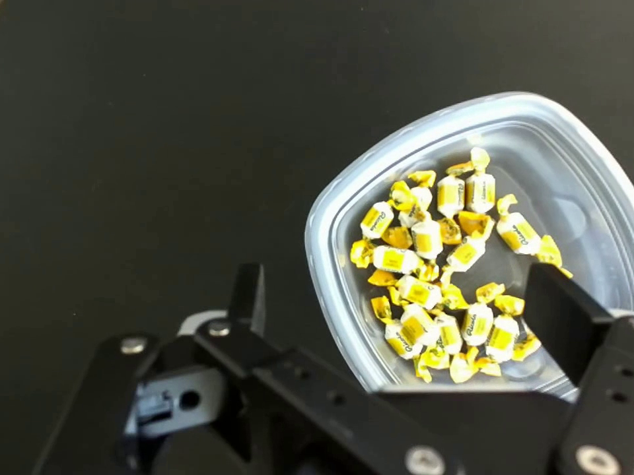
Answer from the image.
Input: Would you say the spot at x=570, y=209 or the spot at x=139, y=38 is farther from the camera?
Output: The spot at x=139, y=38
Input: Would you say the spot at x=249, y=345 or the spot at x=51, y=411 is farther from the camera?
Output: The spot at x=51, y=411
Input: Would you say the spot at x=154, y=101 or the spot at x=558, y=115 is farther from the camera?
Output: The spot at x=154, y=101
